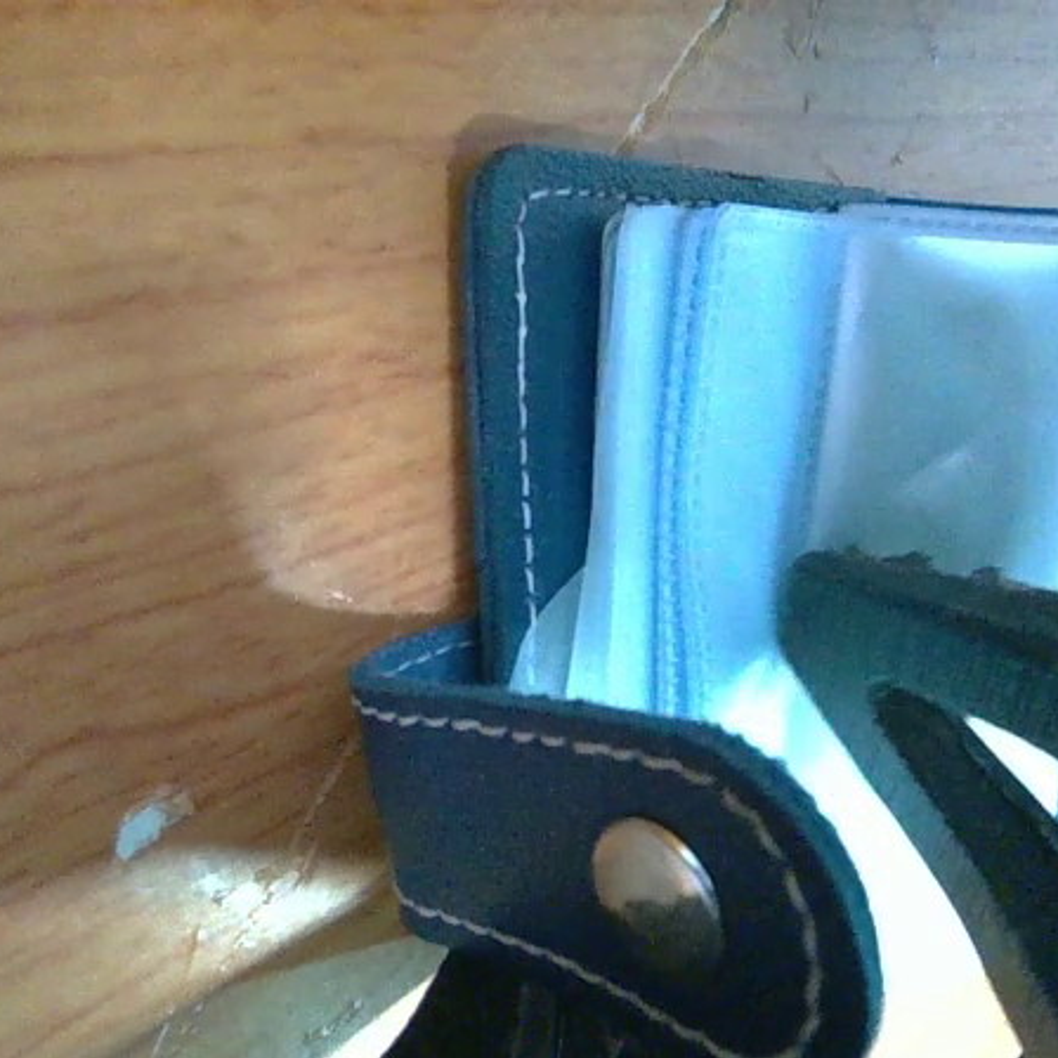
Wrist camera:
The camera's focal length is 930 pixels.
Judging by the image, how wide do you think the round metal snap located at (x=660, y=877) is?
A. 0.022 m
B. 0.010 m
B

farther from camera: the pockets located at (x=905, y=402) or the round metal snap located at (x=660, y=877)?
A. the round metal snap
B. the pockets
B

